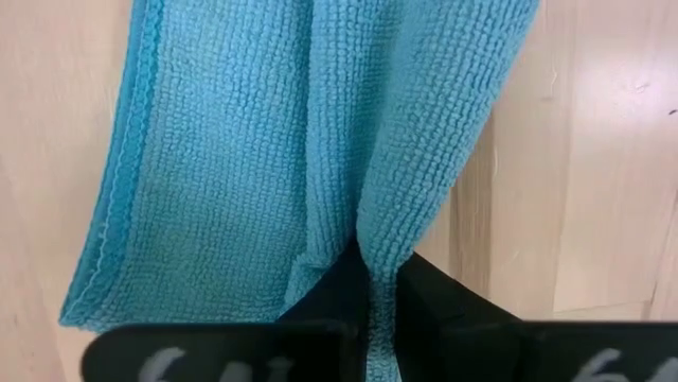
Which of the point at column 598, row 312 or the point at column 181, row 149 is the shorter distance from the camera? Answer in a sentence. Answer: The point at column 181, row 149 is in front.
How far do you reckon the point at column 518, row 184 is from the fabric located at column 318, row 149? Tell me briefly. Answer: Just about 71 mm.
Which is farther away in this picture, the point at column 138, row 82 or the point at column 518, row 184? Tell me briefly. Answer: The point at column 518, row 184, by depth.
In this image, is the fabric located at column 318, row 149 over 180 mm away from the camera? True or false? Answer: false
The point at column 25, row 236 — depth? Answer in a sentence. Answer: The camera is 100 mm from the point at column 25, row 236.
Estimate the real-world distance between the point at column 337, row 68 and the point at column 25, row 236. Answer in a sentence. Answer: It's about 103 mm.
